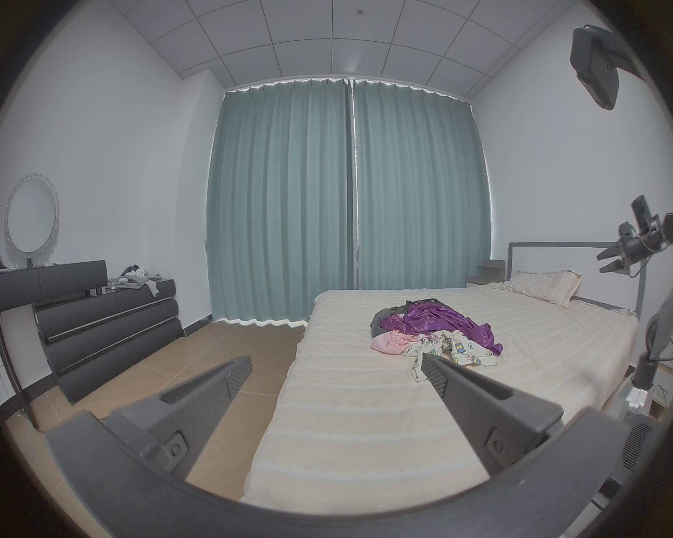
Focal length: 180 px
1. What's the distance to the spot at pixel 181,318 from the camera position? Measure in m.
1.342
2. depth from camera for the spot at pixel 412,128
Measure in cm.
164.5
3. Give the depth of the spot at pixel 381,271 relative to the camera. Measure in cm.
178.5
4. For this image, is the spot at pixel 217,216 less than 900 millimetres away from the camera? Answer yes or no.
No
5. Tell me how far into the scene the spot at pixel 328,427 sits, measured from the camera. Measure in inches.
11.0
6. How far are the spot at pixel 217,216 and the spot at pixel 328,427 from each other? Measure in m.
2.088
